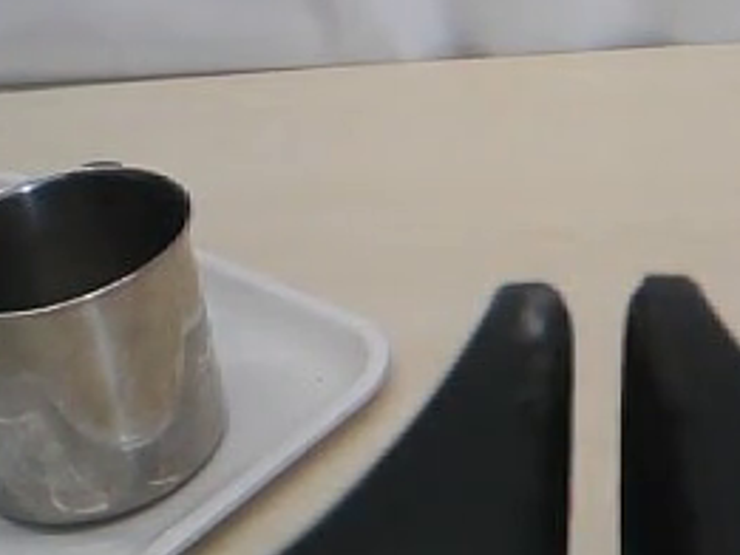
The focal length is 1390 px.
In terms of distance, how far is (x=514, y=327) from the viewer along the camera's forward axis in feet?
0.350

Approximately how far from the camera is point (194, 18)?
73.1 centimetres

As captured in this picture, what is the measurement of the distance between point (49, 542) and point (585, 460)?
0.538ft

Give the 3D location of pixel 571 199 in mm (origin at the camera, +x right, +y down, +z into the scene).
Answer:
(85, -32, 590)

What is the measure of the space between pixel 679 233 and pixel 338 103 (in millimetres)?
210

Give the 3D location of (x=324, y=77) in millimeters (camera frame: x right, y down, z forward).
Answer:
(-24, -102, 724)

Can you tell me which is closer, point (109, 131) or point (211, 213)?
point (211, 213)

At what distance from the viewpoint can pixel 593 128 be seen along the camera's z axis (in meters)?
0.641

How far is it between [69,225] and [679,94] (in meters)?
0.308

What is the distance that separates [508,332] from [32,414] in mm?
344

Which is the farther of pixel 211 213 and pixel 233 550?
pixel 211 213

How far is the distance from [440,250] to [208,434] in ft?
0.456

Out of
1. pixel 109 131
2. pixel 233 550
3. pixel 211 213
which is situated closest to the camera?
pixel 233 550

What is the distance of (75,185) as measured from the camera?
0.481 metres

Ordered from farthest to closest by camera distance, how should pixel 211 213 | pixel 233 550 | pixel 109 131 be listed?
pixel 109 131 → pixel 211 213 → pixel 233 550

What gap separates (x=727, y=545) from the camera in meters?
0.076

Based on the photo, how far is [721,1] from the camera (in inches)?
27.18

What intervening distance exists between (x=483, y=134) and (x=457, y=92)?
1.92 inches

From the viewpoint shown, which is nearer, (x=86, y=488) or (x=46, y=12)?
(x=86, y=488)

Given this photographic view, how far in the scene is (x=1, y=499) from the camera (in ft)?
1.514

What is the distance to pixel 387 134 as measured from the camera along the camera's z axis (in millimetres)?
660

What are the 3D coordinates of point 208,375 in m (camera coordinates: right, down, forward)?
(-0.051, 0.030, 0.469)

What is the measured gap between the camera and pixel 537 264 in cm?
55.0
